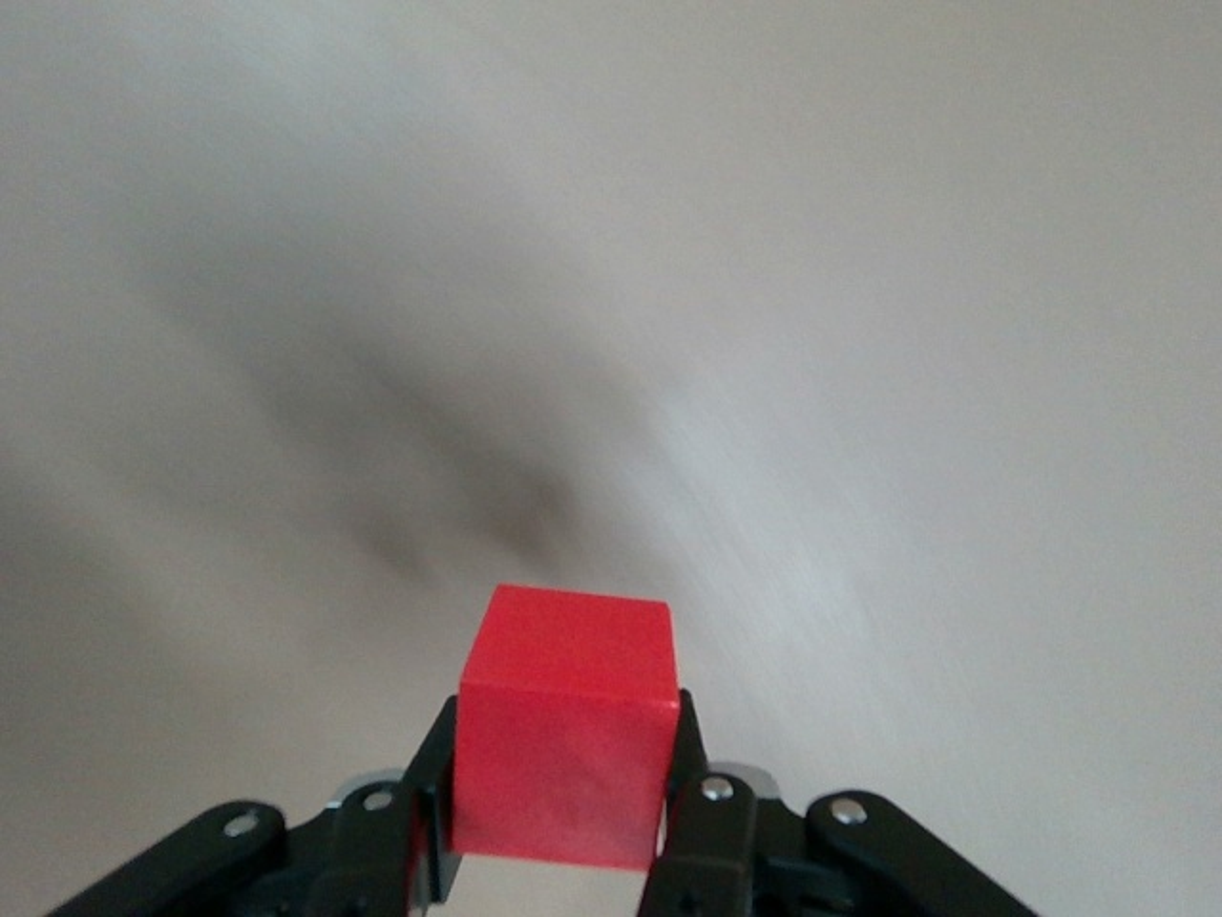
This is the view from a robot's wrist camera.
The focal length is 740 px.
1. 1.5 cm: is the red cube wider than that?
Yes
